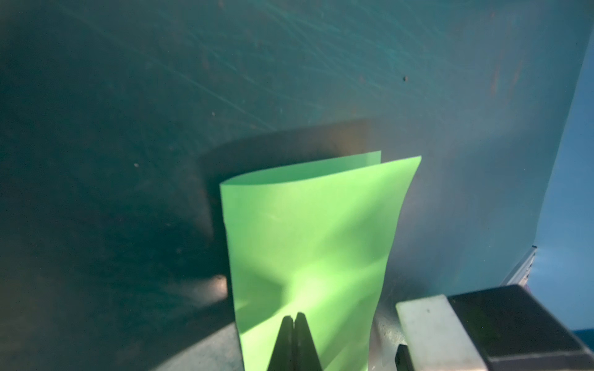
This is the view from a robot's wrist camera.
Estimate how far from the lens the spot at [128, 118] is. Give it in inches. 2.5in
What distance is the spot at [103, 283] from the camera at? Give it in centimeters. 6.9cm
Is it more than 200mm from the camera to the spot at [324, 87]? No
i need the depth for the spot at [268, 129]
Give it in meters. 0.086m
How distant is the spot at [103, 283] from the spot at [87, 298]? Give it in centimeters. 0.6cm
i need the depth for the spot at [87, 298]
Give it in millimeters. 68mm
